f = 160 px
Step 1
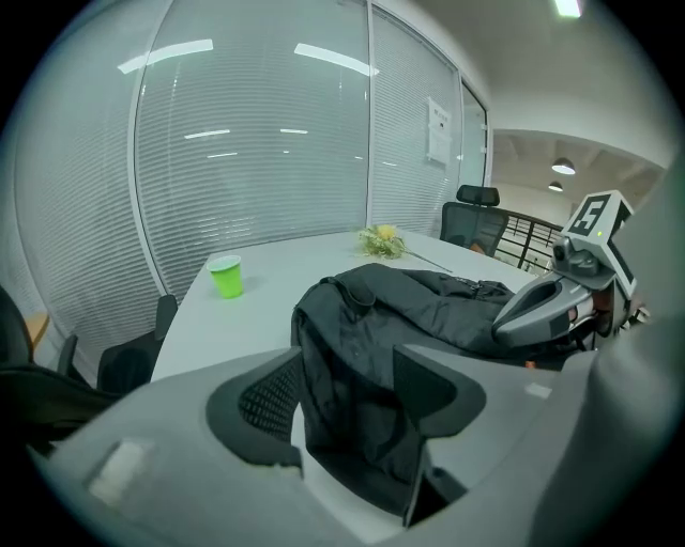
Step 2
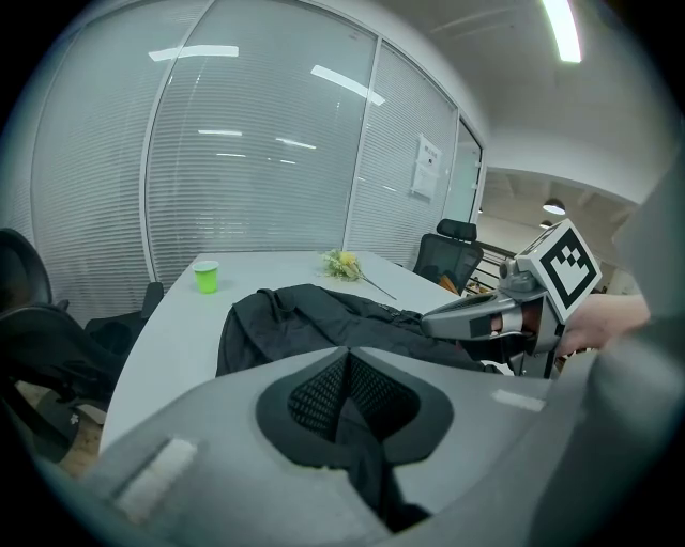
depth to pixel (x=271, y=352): 19.4 cm
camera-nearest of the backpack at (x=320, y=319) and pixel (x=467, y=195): The backpack at (x=320, y=319)
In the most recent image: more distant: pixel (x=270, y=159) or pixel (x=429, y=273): Pixel (x=429, y=273)
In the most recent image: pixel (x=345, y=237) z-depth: 102.0 cm
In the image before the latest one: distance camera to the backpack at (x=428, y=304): 22.3 cm
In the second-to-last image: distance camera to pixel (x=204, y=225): 53.7 cm
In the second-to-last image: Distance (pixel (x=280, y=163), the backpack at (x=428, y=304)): 74.9 cm
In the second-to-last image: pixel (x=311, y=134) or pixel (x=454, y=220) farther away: Pixel (x=454, y=220)
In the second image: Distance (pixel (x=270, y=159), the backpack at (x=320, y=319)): 80.2 cm
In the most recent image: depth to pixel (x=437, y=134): 107.2 cm
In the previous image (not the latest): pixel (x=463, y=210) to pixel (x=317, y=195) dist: 112.7 cm
